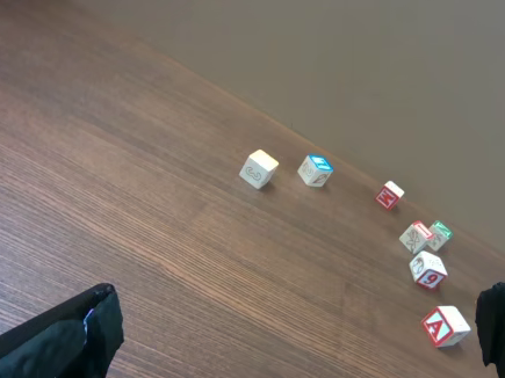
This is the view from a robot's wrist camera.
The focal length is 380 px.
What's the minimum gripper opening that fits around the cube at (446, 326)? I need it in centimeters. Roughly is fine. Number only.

4

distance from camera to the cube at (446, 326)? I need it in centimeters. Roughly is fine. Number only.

38

